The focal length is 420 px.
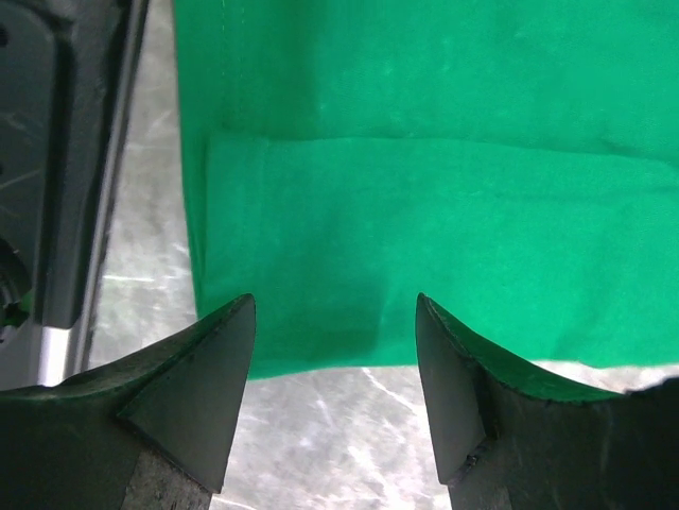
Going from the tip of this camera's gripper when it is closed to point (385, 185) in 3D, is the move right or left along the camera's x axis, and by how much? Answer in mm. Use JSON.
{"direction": "right", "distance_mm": 19}

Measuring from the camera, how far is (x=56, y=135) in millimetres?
135

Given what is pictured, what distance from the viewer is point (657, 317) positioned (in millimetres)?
190

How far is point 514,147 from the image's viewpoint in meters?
0.15

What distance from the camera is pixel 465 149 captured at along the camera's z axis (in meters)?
0.15

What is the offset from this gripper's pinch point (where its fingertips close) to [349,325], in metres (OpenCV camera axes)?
(0.006, 0.014, 0.035)

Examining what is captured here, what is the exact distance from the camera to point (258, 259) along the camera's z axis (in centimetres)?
16.3

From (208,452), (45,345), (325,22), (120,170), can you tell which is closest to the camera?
(208,452)

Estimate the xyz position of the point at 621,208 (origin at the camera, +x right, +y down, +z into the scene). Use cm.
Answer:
(10.7, -1.7, 16.2)

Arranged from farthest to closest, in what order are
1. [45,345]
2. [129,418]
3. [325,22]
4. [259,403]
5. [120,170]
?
[259,403] > [45,345] > [120,170] > [325,22] > [129,418]

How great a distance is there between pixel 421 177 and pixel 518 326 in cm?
9.1

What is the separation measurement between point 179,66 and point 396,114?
7.1 cm

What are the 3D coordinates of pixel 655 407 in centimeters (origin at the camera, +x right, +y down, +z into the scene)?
(2.7, 1.4, 3.6)

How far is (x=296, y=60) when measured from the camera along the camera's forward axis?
130 mm

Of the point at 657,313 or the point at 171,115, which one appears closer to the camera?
the point at 171,115

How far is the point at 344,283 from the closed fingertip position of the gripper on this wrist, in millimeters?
23

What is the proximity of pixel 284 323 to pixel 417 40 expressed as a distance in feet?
0.39

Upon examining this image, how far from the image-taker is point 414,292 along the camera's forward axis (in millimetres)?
175

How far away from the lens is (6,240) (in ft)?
0.48

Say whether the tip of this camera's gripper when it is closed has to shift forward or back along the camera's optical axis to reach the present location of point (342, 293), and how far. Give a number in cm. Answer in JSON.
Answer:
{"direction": "forward", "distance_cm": 2.5}

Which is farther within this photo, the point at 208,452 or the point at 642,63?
the point at 642,63

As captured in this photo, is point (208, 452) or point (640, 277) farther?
point (640, 277)

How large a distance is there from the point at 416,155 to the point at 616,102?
74 millimetres

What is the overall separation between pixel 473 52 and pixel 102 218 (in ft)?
0.47

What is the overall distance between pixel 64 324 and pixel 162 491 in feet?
0.42

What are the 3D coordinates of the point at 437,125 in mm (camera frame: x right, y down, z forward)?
(31, -44, 144)

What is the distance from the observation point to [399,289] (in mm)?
173
